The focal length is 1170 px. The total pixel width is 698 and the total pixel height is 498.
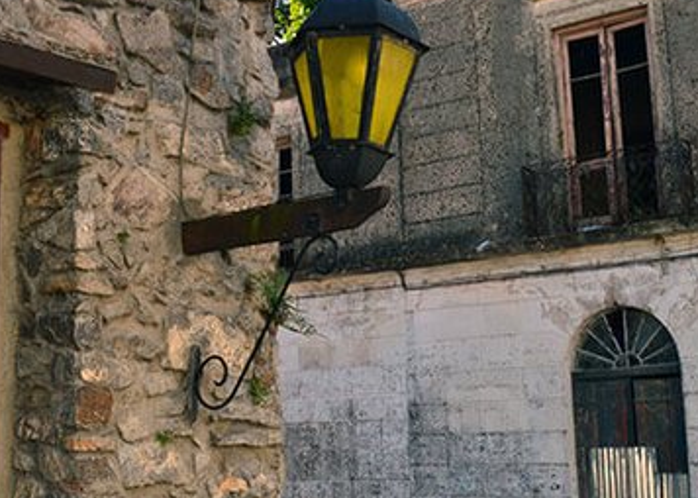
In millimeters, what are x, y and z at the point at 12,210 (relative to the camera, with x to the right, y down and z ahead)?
(-1071, -121, 3656)

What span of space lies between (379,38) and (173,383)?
4.27 feet

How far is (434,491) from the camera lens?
12.7 meters

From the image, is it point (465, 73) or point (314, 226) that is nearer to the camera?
point (314, 226)

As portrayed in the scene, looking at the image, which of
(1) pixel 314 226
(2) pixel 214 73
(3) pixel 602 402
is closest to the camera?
(1) pixel 314 226

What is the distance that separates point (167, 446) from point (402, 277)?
964 cm

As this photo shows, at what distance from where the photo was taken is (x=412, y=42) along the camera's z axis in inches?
145

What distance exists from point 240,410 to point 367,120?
1156mm

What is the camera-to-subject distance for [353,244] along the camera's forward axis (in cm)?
1417

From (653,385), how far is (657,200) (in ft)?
5.96

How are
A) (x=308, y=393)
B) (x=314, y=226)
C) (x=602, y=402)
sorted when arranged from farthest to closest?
(x=308, y=393) > (x=602, y=402) > (x=314, y=226)

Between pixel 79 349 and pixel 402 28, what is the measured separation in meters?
1.40

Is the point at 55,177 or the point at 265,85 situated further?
the point at 265,85

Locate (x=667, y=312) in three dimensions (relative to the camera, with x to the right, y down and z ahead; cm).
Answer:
(304, 60, 1145)

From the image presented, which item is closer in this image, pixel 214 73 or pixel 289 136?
pixel 214 73

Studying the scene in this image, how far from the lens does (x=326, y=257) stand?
3569mm

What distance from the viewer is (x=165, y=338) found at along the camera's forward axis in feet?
12.5

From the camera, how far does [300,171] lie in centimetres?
1542

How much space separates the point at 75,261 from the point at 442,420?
31.6 feet

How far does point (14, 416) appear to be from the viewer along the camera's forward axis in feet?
11.8

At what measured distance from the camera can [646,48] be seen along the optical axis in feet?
40.4

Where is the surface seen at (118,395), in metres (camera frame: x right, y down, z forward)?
(-0.72, 0.46, 3.62)

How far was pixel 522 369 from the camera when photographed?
1231 centimetres
